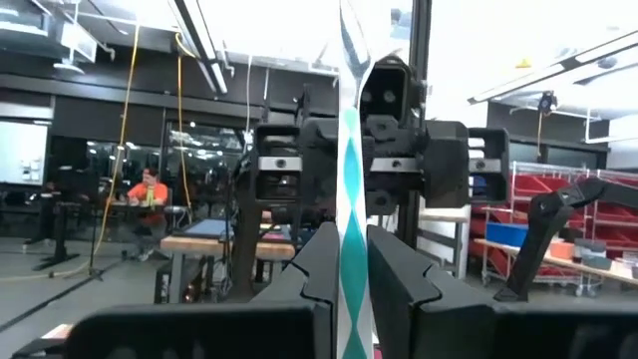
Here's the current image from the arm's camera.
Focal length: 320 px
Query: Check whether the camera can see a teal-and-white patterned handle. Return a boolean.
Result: true
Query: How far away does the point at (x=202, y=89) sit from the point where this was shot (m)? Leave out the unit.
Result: 4.74
